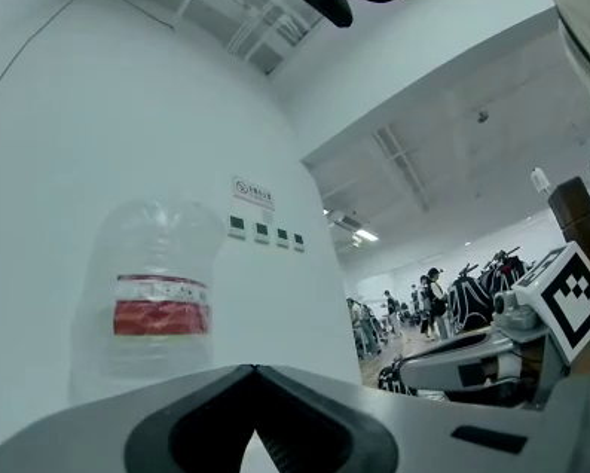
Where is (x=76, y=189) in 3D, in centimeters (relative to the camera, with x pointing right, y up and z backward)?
(-59.1, 14.4, -44.2)

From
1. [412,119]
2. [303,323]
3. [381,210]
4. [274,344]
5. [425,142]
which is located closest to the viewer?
[274,344]

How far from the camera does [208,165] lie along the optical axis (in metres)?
0.900

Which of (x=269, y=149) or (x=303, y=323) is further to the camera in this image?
(x=269, y=149)

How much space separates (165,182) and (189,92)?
642 mm

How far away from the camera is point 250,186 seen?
1069 mm

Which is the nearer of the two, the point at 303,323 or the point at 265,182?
the point at 303,323

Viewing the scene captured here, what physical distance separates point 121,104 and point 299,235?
3.418 feet

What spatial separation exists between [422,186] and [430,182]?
0.187 m

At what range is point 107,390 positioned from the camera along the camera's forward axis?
230 millimetres

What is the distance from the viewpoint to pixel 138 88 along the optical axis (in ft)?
2.424

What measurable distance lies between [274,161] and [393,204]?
14.480 ft

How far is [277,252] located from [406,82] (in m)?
1.323

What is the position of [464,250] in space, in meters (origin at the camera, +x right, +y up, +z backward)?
(4.431, -0.298, -5.260)

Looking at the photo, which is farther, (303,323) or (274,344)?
(303,323)

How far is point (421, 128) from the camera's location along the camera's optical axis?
319.0cm

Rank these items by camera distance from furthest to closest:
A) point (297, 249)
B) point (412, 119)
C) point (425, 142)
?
point (425, 142) → point (412, 119) → point (297, 249)

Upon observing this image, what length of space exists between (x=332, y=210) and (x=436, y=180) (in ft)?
7.950

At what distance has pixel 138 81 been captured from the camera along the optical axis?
0.750 metres

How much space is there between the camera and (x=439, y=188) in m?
4.892

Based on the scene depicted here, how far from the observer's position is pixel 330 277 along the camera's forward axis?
134.7 centimetres

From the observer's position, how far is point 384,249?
6.256 metres

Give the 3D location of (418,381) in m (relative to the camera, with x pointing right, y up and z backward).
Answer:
(0.114, -0.126, -0.168)
